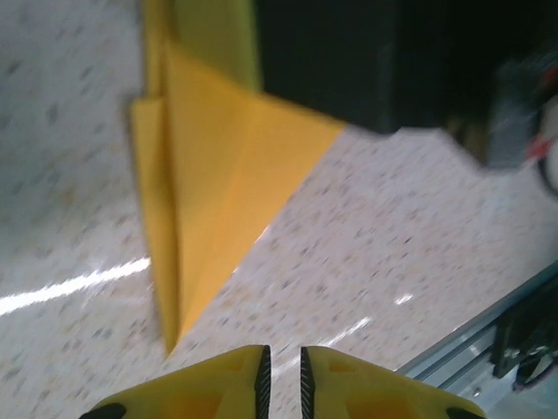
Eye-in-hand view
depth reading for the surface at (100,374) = 14.0 cm.
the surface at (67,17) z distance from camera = 10.7 cm.
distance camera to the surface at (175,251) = 14.4 cm.
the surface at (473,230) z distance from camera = 27.4 cm.
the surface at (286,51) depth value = 9.2 cm.
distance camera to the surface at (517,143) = 8.1 cm.
